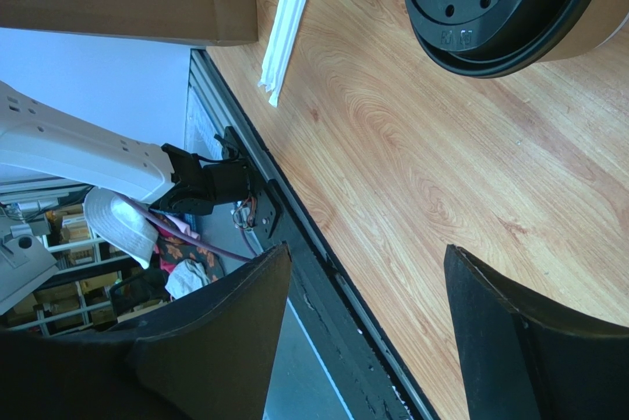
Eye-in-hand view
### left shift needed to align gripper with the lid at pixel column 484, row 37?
no

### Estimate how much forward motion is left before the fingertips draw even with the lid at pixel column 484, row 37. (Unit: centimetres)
6.2 centimetres

